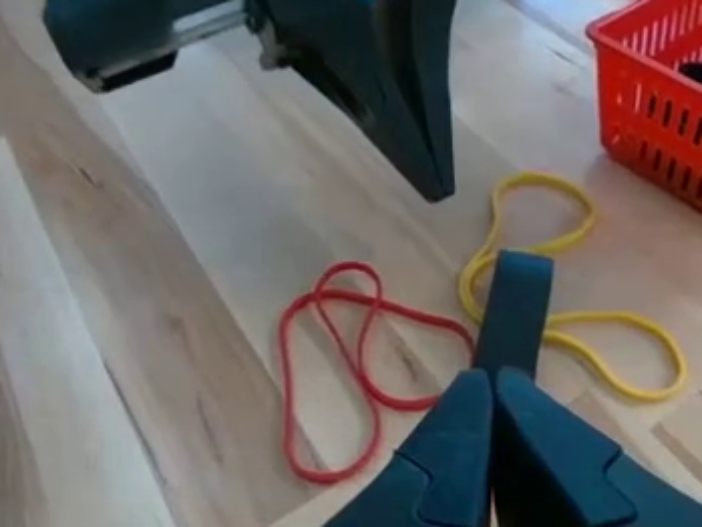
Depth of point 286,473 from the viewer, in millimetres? 194mm
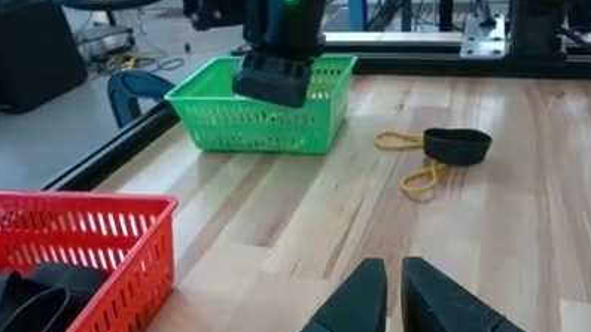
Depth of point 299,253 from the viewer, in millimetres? 313mm
